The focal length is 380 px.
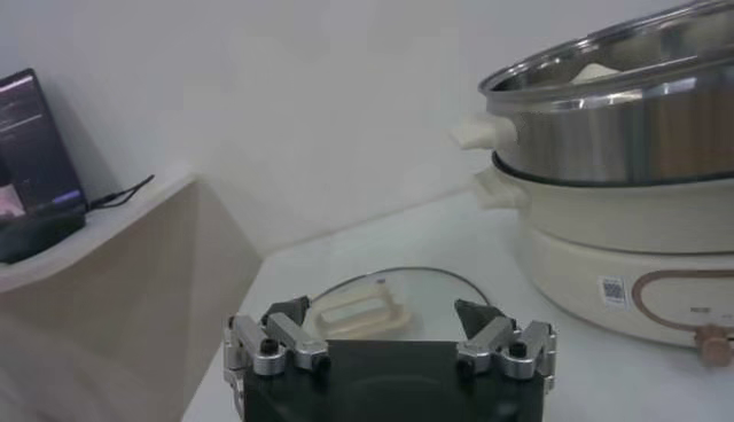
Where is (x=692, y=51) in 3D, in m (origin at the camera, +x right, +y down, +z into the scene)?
(0.339, -0.169, 0.391)

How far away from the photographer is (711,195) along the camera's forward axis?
0.232 meters

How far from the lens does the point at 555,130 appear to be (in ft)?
0.901

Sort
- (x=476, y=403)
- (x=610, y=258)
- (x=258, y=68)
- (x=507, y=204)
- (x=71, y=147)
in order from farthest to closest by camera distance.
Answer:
(x=71, y=147), (x=258, y=68), (x=507, y=204), (x=610, y=258), (x=476, y=403)

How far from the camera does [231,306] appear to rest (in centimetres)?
81.9

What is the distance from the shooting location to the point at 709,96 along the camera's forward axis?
8.30 inches

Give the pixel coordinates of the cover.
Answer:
[361, 307]

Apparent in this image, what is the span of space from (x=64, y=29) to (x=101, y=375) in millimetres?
767

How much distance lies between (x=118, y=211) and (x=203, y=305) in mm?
313

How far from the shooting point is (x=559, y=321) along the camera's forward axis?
14.20 inches

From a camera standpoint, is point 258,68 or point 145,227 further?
point 145,227

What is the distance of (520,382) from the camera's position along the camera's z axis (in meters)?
0.140

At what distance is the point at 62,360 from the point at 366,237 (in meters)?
0.821

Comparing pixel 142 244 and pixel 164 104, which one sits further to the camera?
pixel 142 244

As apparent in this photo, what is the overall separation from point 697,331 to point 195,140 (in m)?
0.726

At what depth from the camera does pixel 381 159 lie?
2.236 feet

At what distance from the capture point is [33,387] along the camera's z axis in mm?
925

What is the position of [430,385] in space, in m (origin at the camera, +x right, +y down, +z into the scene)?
(0.023, 0.063, 0.137)
